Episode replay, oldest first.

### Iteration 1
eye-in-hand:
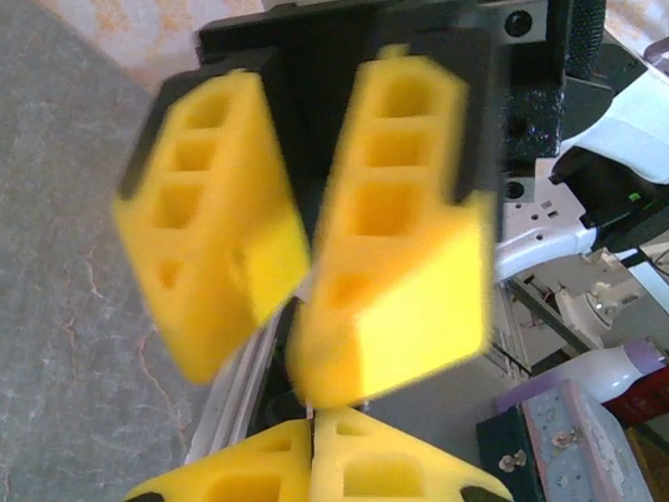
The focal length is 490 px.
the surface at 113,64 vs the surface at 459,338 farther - the surface at 113,64

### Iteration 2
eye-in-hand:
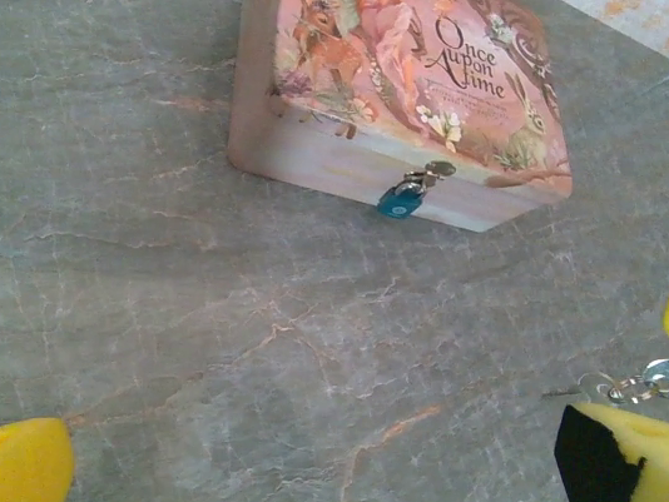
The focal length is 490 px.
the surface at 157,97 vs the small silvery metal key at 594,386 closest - the surface at 157,97
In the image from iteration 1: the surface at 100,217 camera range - 0.49 meters
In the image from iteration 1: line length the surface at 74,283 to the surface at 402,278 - 0.43 meters
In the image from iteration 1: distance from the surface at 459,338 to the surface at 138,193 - 0.06 meters
